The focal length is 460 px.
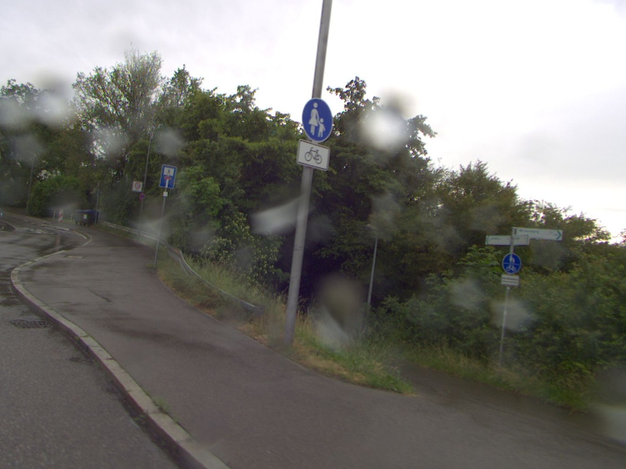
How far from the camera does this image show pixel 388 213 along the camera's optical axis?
55.3 feet

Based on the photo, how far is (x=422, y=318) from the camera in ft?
42.3

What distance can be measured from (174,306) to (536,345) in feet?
23.3

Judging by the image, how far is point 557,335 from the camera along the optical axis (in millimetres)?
9280

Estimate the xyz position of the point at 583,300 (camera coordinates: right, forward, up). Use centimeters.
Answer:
(486, 901, -117)

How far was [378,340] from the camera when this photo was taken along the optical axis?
14.0 m

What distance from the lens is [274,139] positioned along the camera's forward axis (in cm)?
1509

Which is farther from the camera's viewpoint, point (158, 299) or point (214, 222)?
point (214, 222)

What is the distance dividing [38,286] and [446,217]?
505 inches

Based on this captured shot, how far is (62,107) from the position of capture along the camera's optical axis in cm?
3516

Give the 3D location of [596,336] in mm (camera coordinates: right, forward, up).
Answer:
(5054, 8937, -1782)

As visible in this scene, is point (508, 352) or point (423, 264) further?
point (423, 264)

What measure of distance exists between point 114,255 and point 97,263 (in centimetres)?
349

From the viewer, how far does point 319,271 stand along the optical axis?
22325mm

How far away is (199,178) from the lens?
14163 millimetres

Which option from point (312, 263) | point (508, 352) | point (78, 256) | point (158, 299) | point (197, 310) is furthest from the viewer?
point (312, 263)

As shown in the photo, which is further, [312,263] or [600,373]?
[312,263]

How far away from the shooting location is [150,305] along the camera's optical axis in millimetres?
8041

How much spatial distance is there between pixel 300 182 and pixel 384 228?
3.35 meters

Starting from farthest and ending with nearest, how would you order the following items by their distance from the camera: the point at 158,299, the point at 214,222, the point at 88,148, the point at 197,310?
the point at 88,148
the point at 214,222
the point at 158,299
the point at 197,310

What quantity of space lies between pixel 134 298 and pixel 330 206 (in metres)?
12.5

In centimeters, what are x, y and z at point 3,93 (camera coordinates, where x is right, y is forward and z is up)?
(-3852, 5372, 1695)

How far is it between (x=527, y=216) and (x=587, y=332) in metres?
7.49
